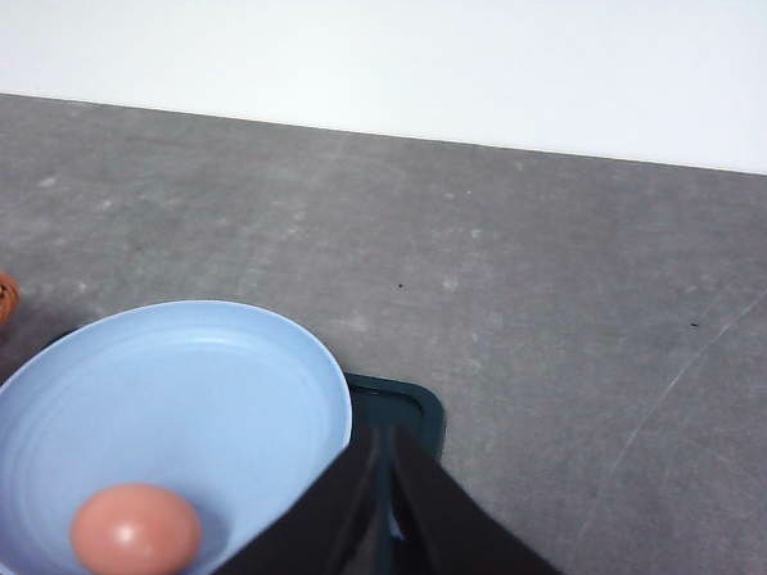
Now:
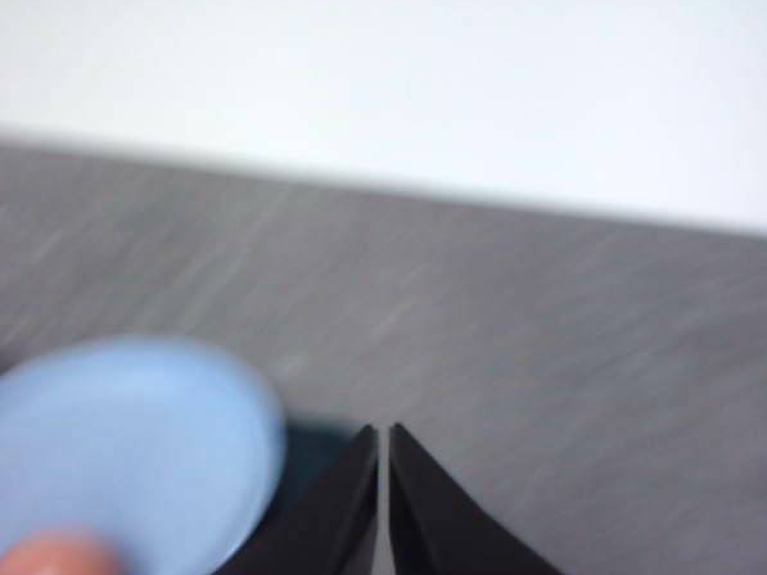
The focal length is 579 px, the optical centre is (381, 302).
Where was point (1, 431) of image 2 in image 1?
[74, 392]
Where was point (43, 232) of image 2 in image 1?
[98, 196]
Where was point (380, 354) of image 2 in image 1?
[448, 311]
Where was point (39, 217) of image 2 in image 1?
[93, 181]
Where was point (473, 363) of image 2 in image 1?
[547, 319]
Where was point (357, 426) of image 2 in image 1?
[430, 384]
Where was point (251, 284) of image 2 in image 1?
[309, 242]
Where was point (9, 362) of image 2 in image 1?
[75, 324]
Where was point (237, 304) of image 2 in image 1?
[296, 263]
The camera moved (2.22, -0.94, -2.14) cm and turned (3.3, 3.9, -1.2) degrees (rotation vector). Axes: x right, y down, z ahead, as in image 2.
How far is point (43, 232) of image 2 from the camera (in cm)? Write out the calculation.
In image 1: (98, 196)
Lens distortion: small
Corrected for the turn = (98, 196) rotated by (-3.3, -3.9, 1.2) degrees = (52, 220)
Shift in y = 220 − 232 = -12 px
Pixels from centre = 220 − 302 = -82 px
Depth = (focal length × move down − pixels from centre × move ahead) ÷ shift = (579 × (-0.94) − (-82) × (-2.14)) ÷ (-12) = (-544.26 − 175.48) ÷ (-12) = -719.74 ÷ (-12) = 60.0 cm
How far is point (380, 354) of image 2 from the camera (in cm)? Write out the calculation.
In image 1: (448, 311)
Lens distortion: small
Corrected for the turn = (448, 311) rotated by (-3.3, -3.9, 1.2) degrees = (408, 345)
Shift in x = 408 − 380 = 28 px
Pixels from centre = 408 − 381 = 27 px
Depth = (focal length × move right − pixels from centre × move ahead) ÷ shift = (579 × 2.22 − 27 × (-2.14)) ÷ 28 = (1285.38 − (-57.78)) ÷ 28 = 1343.16 ÷ 28 = 48.0 cm
